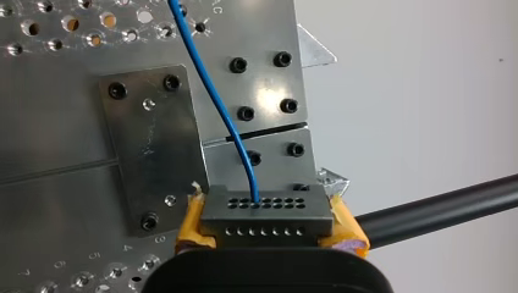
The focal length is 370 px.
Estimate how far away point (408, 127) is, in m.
0.310
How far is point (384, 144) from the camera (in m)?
0.307
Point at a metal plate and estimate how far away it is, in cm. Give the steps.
Pixel: (152, 122)
Opposite edges: (141, 70), (172, 228)
Span in pixels = sqrt((172 - 141)^2 + (228 - 70)^2) = 161 px
Physical span ≈ 9.8 cm
Depth = focal length * physical span / span in pixels = 370 * 9.8 / 161 = 22.5 cm
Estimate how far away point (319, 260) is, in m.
0.082
